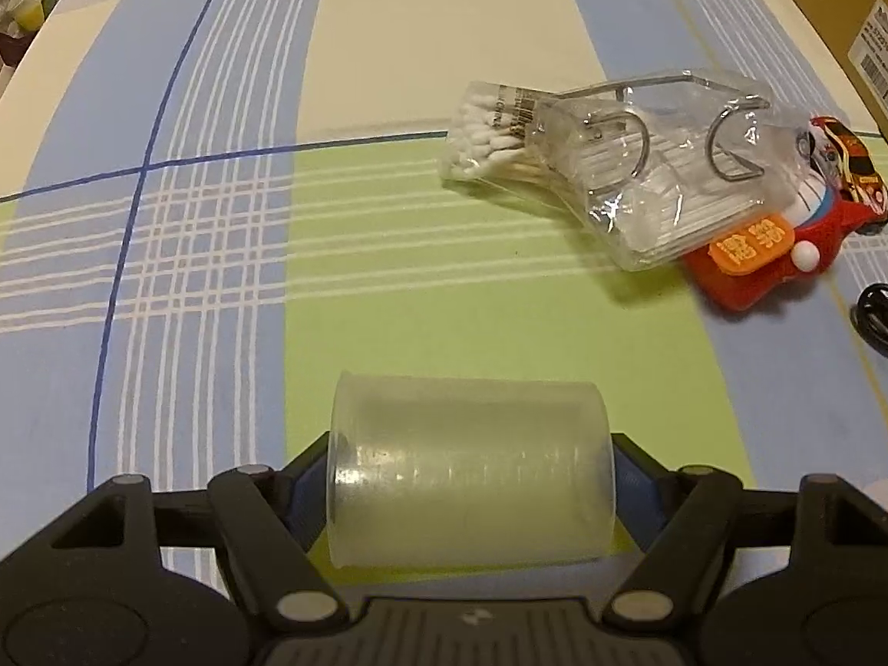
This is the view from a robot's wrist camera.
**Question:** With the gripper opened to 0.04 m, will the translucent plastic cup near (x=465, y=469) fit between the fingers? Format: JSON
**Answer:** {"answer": false}

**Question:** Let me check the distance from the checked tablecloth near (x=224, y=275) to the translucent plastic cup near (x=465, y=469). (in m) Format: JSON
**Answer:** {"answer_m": 0.122}

